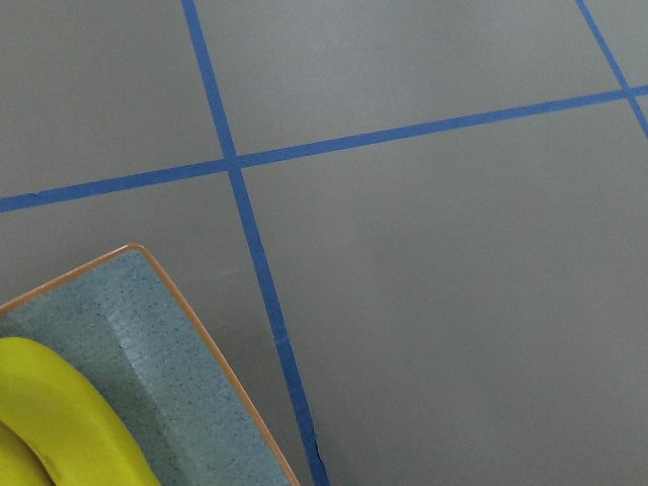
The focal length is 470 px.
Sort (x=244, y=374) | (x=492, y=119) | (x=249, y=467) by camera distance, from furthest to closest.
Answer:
1. (x=492, y=119)
2. (x=244, y=374)
3. (x=249, y=467)

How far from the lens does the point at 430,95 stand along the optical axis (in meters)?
0.415

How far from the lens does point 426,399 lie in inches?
13.34

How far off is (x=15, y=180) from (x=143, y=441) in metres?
0.199

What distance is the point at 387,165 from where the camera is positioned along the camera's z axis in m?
0.386

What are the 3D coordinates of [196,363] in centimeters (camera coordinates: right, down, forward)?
(-7.0, 6.5, 25.7)

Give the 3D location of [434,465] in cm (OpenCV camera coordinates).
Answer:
(7.7, 15.4, 32.7)

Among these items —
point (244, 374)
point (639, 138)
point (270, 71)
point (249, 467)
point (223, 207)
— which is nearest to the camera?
point (249, 467)

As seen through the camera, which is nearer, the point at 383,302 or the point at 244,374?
the point at 244,374

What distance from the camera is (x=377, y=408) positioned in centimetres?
32.9

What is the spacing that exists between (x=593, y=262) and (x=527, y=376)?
122 mm

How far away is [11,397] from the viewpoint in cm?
21.3

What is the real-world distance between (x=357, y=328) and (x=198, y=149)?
0.179 metres

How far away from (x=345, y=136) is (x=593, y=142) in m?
0.243

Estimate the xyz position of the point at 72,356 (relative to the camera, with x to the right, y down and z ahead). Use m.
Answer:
(-0.134, 0.060, 0.250)

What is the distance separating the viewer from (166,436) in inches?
10.00

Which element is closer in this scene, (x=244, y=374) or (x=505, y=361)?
(x=244, y=374)

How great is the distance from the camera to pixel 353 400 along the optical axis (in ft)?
1.073

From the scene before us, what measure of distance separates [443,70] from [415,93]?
0.134ft

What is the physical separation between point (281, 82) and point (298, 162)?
0.072 meters

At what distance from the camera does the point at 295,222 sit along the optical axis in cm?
35.5

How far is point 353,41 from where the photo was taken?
41.3 cm

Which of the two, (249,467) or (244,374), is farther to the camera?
(244,374)
